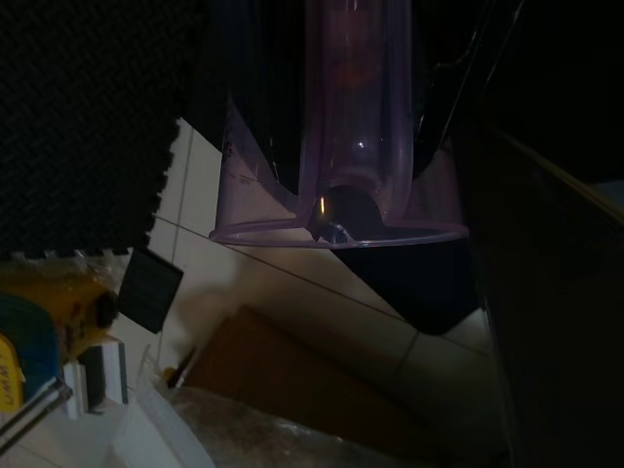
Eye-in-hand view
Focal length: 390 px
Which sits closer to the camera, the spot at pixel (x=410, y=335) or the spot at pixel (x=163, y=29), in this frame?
spot at pixel (x=163, y=29)
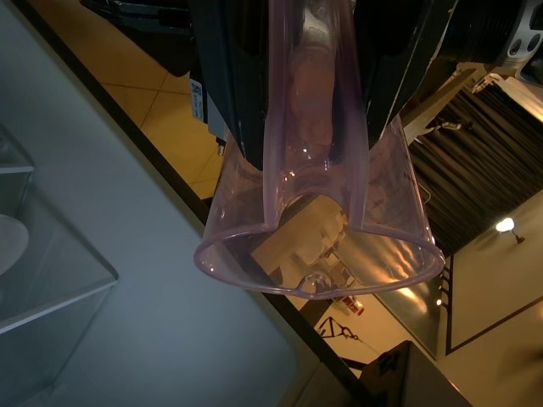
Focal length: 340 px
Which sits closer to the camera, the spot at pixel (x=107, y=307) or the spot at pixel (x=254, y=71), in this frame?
spot at pixel (x=254, y=71)
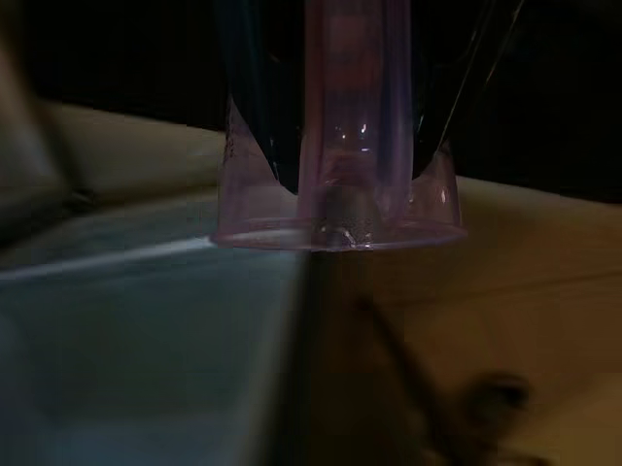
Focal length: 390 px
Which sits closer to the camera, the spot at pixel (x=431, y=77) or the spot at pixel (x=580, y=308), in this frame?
spot at pixel (x=431, y=77)
